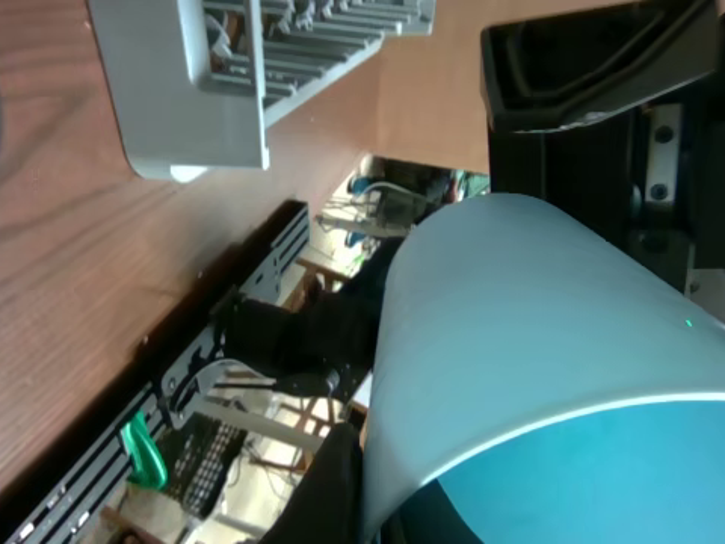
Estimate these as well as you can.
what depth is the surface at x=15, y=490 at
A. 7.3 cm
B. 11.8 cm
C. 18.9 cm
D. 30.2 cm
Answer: D.
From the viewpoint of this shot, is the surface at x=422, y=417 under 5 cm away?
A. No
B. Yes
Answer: A.
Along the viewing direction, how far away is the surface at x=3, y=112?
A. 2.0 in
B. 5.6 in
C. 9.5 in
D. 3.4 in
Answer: C.
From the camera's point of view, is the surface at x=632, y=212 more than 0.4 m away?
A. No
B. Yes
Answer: A.
